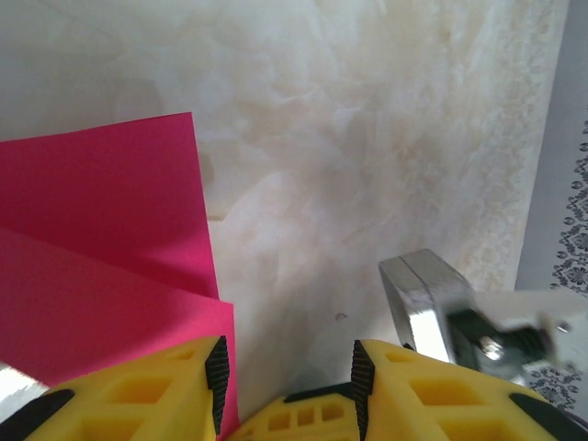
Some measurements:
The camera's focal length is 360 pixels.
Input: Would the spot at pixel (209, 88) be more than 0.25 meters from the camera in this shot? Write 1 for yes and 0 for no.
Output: 0
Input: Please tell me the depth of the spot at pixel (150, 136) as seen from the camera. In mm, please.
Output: Roughly 106 millimeters.
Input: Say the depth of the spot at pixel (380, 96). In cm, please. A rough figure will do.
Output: Roughly 19 centimeters.
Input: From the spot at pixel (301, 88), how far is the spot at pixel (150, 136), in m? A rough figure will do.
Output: Roughly 0.07 meters.
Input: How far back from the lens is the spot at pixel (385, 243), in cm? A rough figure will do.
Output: Roughly 23 centimeters.
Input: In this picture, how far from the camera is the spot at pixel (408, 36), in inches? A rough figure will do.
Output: Roughly 8 inches.
